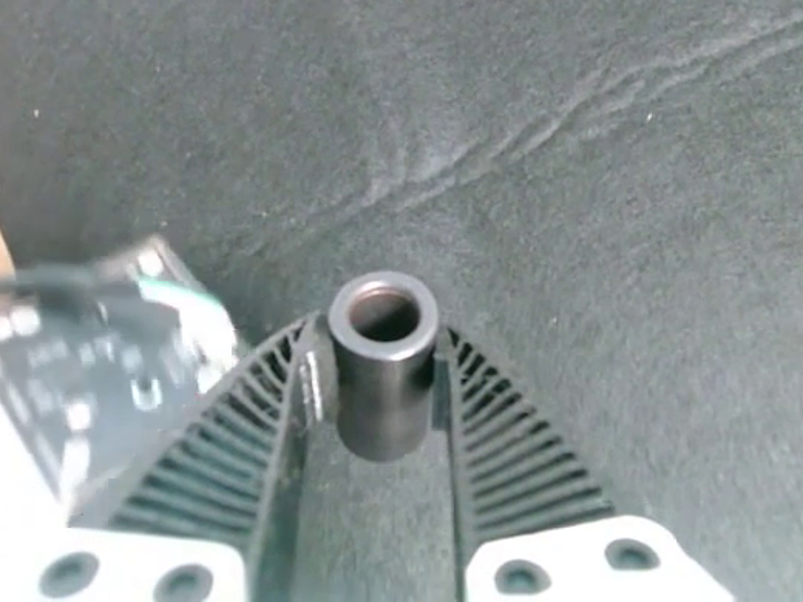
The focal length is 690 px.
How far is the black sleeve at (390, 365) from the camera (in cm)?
12.2
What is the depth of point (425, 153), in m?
0.227
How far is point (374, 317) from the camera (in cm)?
13.3
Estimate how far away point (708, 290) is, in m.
0.210
